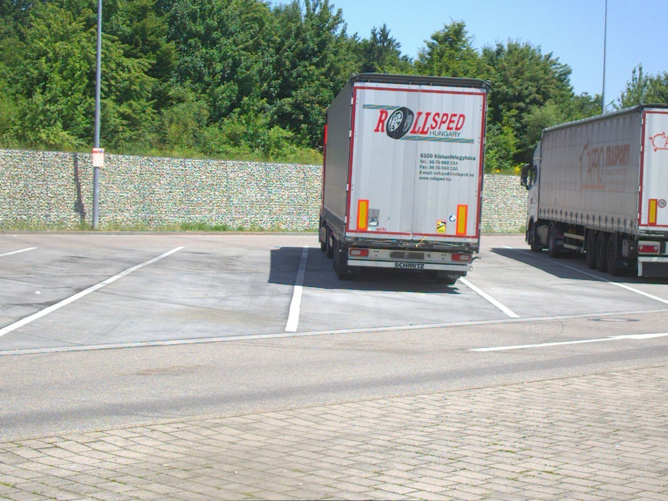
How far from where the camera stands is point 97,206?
48.5 m

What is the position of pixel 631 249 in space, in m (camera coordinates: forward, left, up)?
(34.35, -7.14, 0.03)

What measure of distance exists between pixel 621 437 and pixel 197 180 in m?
43.1

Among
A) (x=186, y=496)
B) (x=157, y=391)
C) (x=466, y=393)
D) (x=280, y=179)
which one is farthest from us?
(x=280, y=179)

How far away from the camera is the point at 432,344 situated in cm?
1731

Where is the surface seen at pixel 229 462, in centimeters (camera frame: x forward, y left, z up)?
(809, 59, -119)

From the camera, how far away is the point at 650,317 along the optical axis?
76.3 ft

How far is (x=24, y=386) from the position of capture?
12.4m

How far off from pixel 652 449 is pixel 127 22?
47.6 meters

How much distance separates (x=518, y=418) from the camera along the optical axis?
33.1ft

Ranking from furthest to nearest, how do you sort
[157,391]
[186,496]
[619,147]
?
[619,147] > [157,391] > [186,496]

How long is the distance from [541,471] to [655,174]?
24780mm

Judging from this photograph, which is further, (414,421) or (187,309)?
(187,309)

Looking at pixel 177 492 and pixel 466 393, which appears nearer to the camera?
pixel 177 492

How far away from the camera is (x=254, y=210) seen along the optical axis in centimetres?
5349

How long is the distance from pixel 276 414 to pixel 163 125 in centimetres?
4624

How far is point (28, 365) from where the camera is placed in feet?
46.9

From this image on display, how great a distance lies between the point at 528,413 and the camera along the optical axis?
10.3 metres

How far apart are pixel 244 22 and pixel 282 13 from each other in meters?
4.37

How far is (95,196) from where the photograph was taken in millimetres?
48480

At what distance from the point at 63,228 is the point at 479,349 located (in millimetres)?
30984

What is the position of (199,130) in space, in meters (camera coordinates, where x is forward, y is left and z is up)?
(54.94, 5.16, 4.61)

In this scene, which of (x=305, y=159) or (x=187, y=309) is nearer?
(x=187, y=309)
